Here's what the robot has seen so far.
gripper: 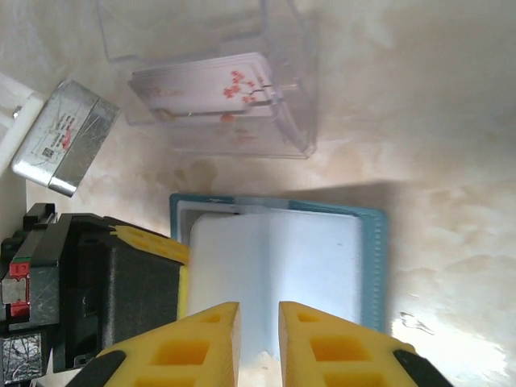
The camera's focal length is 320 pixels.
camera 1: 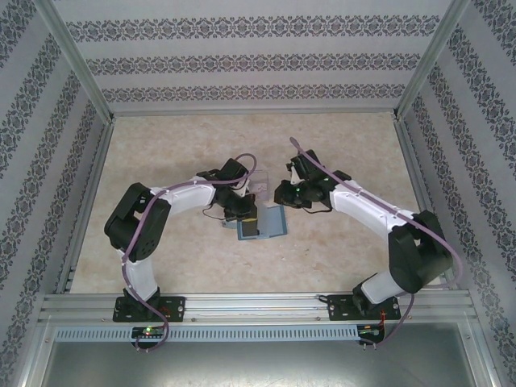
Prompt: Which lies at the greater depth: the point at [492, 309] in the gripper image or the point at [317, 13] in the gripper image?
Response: the point at [317, 13] in the gripper image

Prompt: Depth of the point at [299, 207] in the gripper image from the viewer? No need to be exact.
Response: around 181 mm

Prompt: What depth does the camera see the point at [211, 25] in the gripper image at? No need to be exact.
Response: around 207 mm

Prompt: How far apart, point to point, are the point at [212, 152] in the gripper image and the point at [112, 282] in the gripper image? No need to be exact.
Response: around 109 mm

